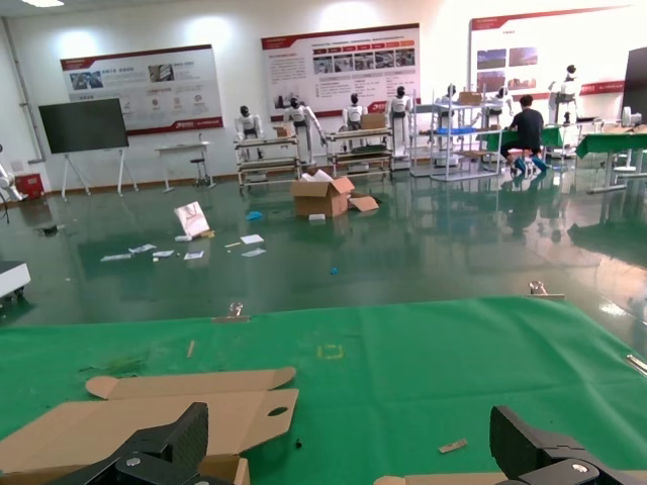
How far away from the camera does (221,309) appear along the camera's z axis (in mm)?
2510

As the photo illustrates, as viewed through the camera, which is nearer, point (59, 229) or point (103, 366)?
point (103, 366)

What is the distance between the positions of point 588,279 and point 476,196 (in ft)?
8.259

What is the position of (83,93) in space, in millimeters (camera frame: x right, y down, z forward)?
(-3779, -2367, 6111)

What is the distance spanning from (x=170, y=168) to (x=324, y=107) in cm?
275.0

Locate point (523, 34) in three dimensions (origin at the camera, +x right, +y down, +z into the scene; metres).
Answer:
(3.039, -3.239, 6.030)

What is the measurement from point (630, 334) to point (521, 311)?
1.842m

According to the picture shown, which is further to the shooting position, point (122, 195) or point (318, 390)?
point (122, 195)

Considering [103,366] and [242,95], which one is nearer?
[103,366]

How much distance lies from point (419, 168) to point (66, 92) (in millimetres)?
5710

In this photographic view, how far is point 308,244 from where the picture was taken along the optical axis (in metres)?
3.619

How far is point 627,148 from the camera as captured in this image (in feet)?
13.094

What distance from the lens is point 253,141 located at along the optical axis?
6.109 meters

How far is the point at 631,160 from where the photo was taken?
5.166 metres

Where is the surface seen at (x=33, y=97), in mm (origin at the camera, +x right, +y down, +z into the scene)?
(-4512, -2284, 6052)

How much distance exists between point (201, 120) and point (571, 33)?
5915 millimetres

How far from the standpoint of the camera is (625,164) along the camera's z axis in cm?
529.3

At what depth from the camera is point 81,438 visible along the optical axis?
43.8 centimetres

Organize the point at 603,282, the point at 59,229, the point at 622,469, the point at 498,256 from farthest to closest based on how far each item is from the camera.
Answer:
the point at 59,229 → the point at 498,256 → the point at 603,282 → the point at 622,469

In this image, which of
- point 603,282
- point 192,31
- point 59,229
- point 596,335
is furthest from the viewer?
point 192,31

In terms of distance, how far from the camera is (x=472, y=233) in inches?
143.46

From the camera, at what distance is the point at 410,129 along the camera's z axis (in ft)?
21.361

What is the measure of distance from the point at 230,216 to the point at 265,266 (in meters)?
1.756
